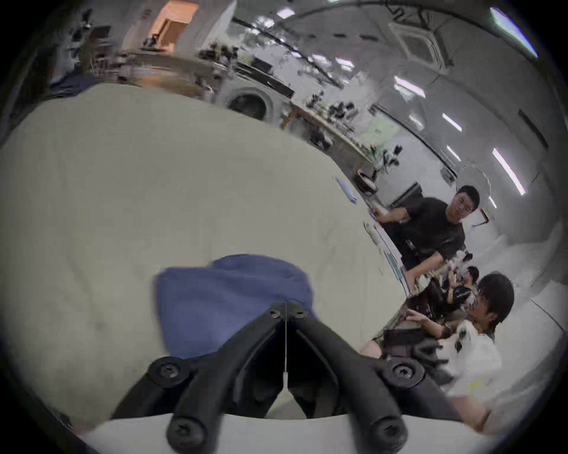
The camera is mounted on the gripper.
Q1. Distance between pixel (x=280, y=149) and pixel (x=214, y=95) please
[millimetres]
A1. 965mm

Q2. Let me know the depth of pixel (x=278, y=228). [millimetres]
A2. 388mm

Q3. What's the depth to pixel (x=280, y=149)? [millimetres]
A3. 737mm

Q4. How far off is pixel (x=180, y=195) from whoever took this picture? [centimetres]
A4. 28.2cm

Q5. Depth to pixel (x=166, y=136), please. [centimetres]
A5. 35.2cm

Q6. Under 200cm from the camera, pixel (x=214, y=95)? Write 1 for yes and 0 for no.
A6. 1

